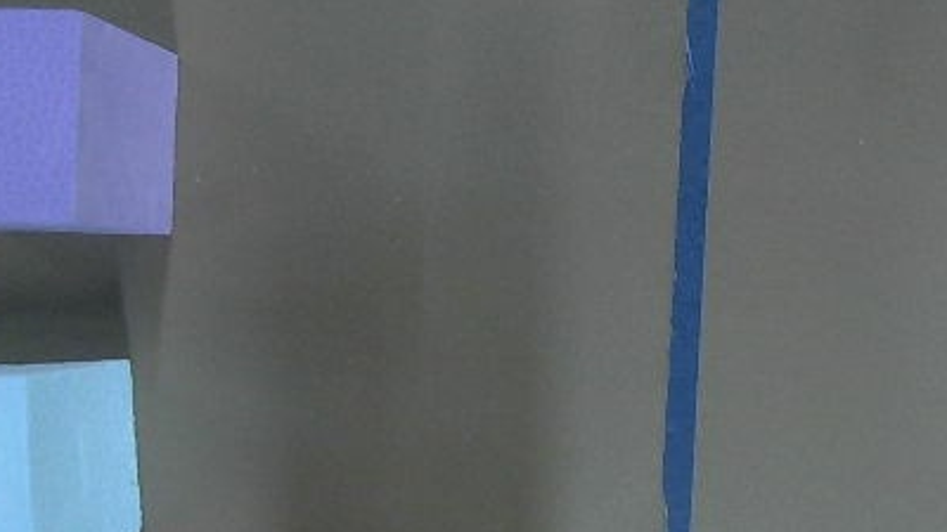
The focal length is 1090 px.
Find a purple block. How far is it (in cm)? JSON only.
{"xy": [22, 117], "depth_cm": 30.9}
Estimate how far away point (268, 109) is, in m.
0.37
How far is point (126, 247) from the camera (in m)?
0.37
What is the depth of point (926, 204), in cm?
35.6
